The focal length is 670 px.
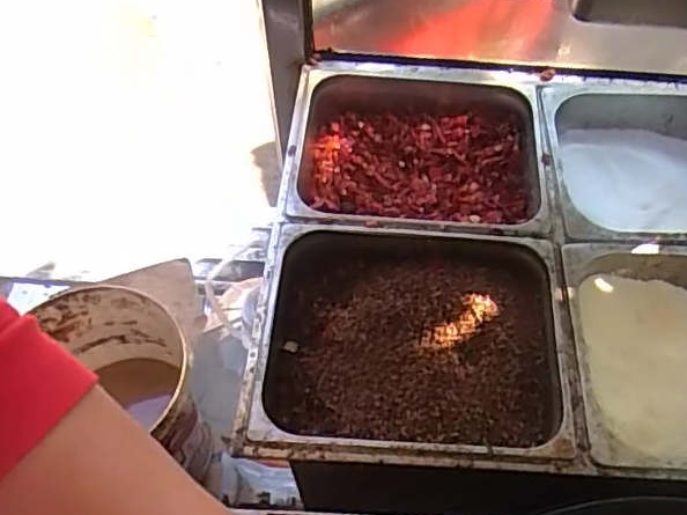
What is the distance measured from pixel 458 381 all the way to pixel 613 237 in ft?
0.822

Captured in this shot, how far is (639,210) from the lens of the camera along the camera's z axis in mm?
825

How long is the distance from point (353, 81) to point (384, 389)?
0.422m

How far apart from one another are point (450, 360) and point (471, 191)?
0.268m

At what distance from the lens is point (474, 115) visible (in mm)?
902

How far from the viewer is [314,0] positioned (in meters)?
0.856

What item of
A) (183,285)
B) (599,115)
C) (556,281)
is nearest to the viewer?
(556,281)

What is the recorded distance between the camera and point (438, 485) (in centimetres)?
63.1

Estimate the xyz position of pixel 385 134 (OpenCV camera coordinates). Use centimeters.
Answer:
(5.9, -16.9, 91.5)

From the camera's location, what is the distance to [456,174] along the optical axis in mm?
887

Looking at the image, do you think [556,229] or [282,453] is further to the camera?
[556,229]

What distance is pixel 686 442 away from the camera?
676 mm

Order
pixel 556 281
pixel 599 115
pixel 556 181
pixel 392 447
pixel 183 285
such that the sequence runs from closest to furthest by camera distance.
pixel 392 447 → pixel 556 281 → pixel 556 181 → pixel 599 115 → pixel 183 285

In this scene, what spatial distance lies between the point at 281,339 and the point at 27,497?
0.454 m

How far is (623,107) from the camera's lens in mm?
891

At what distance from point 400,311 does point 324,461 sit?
0.595 feet

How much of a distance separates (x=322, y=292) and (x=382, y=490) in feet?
0.723

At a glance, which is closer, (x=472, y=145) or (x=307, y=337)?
(x=307, y=337)

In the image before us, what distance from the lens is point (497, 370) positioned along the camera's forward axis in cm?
69.3

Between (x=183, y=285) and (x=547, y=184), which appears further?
(x=183, y=285)

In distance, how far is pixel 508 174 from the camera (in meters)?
0.879

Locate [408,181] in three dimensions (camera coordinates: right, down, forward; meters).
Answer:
(0.088, -0.102, 0.889)

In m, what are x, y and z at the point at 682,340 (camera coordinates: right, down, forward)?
(0.387, 0.095, 0.739)
